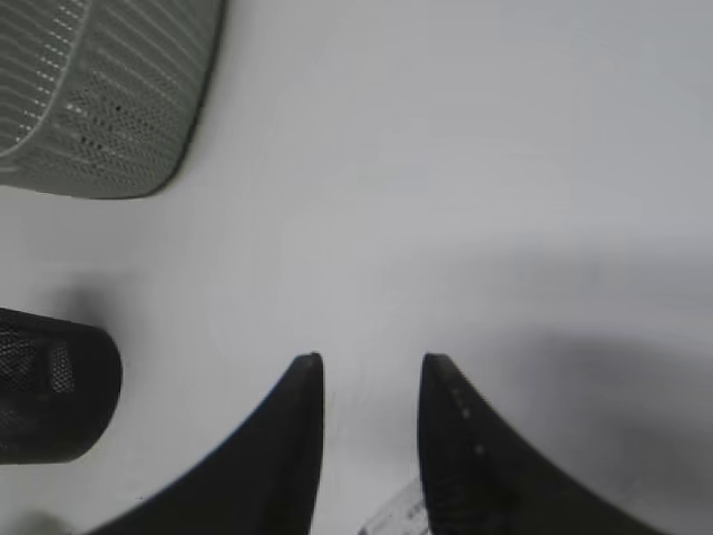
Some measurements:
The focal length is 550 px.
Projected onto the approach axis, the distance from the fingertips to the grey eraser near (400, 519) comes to 2.4 in.
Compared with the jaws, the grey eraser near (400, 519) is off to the right.
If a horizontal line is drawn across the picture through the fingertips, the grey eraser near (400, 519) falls below it.
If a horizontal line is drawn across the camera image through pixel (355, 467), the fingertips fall above it.
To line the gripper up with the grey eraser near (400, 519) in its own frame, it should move 0.5 in to the right and 3.9 in down.
